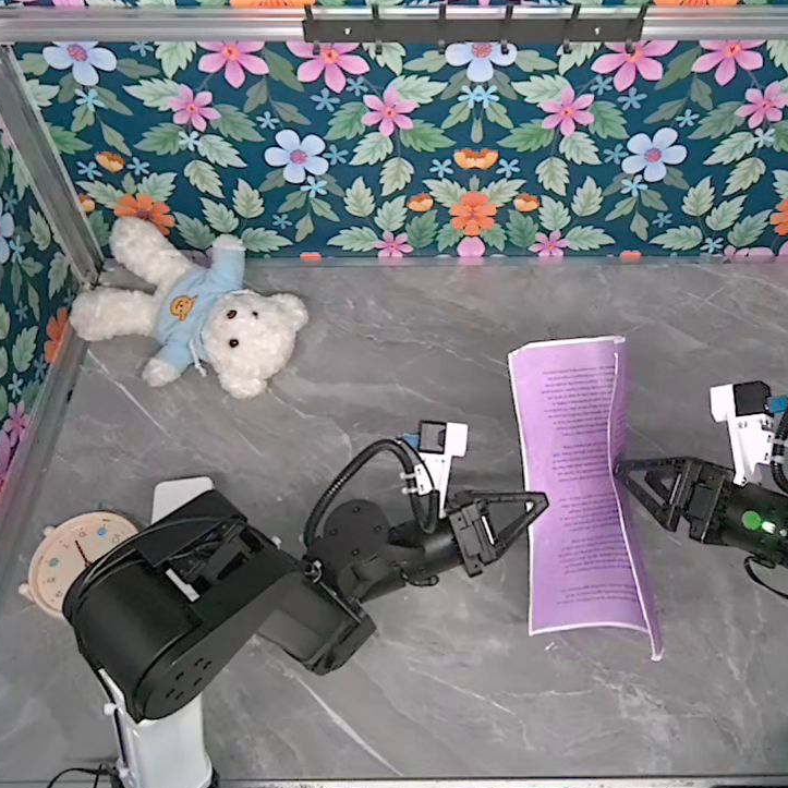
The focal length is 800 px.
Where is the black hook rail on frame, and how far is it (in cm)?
(376, 29), 93.0 cm
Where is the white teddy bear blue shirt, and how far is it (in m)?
(198, 311), 1.051 m
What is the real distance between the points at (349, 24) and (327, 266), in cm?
40.7
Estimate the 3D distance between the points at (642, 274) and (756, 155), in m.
0.232
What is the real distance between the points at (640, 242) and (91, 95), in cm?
81.1
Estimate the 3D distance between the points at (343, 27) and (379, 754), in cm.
79.2
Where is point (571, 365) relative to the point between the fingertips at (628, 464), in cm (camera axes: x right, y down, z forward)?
-4.3, -9.2, 6.0
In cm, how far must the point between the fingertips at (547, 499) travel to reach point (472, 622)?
20.0
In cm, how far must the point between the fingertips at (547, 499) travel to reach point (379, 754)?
30.8
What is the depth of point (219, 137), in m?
1.094
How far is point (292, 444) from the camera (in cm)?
104.1
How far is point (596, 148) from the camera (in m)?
1.112
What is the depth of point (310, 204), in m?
1.180
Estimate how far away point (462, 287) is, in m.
1.201
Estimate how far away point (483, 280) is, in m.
1.226
